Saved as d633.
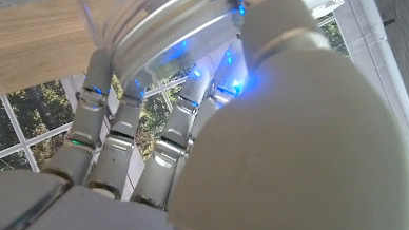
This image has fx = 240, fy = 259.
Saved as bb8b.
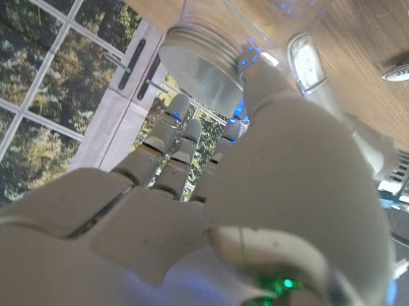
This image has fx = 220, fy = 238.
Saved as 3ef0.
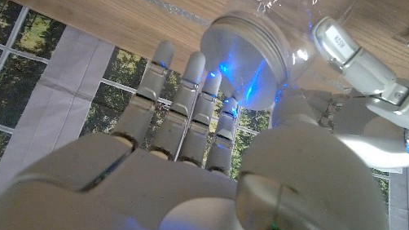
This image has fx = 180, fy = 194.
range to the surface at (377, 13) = 24.0 centimeters
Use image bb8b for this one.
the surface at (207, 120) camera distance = 61.6 centimeters
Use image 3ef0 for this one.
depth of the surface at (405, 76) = 31.3 centimeters
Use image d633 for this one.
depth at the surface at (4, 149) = 42.3 centimeters
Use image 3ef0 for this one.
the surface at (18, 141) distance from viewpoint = 48.0 centimeters
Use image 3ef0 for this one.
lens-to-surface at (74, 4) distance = 44.3 centimeters
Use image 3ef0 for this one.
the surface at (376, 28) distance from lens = 25.7 centimeters
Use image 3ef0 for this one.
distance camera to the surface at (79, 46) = 55.4 centimeters
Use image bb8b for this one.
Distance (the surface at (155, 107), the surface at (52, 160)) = 24.0 centimeters
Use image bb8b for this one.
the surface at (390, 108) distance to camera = 34.2 centimeters
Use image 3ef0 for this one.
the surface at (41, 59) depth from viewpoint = 52.9 centimeters
